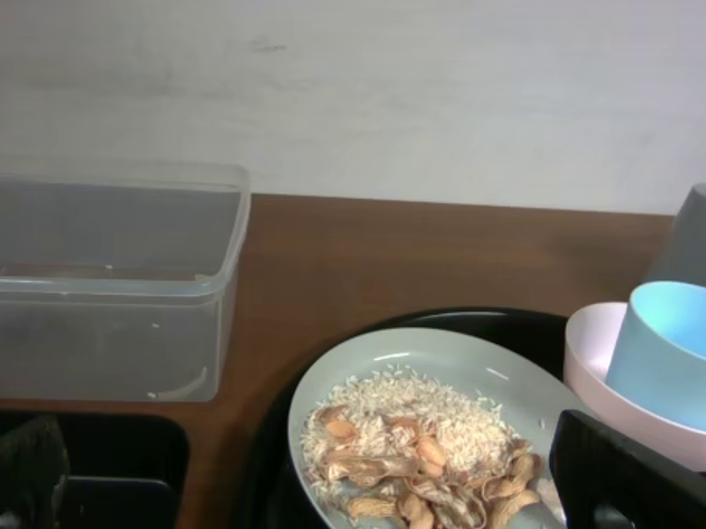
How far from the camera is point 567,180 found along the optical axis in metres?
0.64

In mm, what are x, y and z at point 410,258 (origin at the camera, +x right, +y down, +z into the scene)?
(56, -6, 513)

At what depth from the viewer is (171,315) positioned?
26.8 centimetres

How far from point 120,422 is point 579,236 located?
0.52 metres

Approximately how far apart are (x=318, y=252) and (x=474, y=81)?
26.3 centimetres

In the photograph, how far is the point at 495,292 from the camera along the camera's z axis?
0.47 m

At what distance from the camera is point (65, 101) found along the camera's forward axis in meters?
0.54

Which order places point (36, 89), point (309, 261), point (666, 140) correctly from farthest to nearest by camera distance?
1. point (666, 140)
2. point (36, 89)
3. point (309, 261)

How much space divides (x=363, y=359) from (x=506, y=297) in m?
0.18

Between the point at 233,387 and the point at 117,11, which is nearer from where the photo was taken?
the point at 233,387

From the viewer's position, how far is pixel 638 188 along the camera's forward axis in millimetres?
656

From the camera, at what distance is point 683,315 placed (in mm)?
322

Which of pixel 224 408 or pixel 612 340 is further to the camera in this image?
pixel 612 340

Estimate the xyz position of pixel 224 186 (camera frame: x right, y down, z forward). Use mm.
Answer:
(-107, -64, 409)

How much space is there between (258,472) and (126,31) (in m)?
0.48

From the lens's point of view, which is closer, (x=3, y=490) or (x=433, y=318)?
(x=3, y=490)

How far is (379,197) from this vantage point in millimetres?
636

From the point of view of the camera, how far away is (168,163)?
1.916 feet

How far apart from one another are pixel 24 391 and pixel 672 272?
0.52 meters

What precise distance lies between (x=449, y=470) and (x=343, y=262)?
0.26 meters

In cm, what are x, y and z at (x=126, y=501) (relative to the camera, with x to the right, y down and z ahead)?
(-11.9, 12.4, 25.4)

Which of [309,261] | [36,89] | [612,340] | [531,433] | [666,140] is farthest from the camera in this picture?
[666,140]

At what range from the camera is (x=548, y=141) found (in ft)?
2.02
